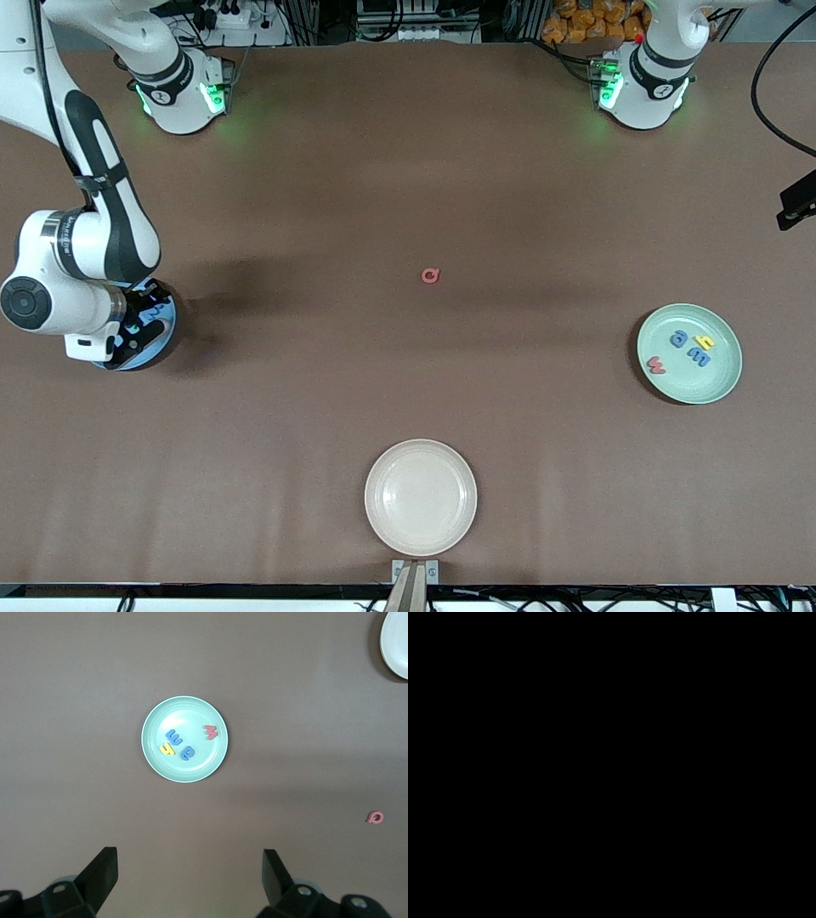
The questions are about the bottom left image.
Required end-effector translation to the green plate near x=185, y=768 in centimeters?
4.0 to the left, 2.2 up and 43.4 forward

